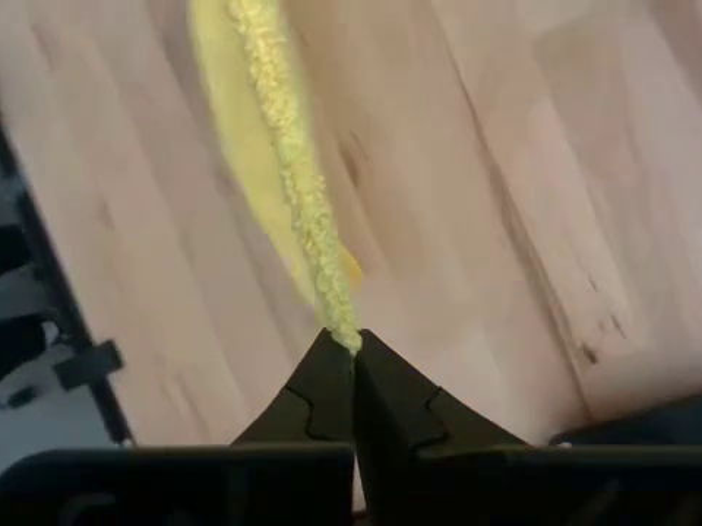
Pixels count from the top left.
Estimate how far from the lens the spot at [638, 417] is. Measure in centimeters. 30.2 cm or so.
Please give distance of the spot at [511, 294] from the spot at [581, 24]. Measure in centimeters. My estimate is 17.8 cm.
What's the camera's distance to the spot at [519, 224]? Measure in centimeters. Somewhere near 32.8 cm.
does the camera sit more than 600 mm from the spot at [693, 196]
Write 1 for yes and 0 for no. 0
